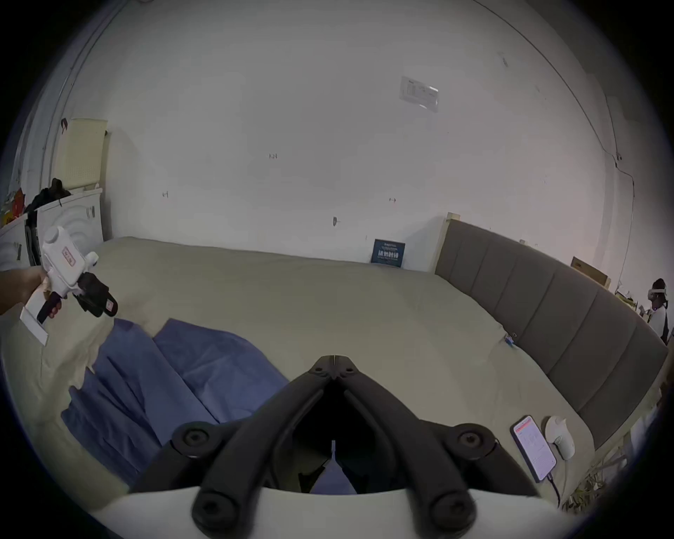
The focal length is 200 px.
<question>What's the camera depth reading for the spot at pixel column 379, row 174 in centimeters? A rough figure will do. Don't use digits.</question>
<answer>Eighty-nine centimetres</answer>
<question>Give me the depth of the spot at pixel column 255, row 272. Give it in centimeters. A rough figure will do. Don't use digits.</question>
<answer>Seventy centimetres</answer>
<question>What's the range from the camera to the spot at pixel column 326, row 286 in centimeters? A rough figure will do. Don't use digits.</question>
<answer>Sixty-eight centimetres</answer>
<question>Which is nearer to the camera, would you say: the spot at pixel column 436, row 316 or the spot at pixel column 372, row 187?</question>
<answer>The spot at pixel column 436, row 316</answer>
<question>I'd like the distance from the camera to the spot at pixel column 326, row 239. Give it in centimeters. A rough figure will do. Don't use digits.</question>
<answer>Ninety-nine centimetres</answer>
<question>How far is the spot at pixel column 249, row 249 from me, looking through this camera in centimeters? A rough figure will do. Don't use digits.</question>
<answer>Ninety-six centimetres</answer>
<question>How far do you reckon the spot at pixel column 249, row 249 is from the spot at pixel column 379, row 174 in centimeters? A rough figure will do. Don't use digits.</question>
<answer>Seventy-five centimetres</answer>
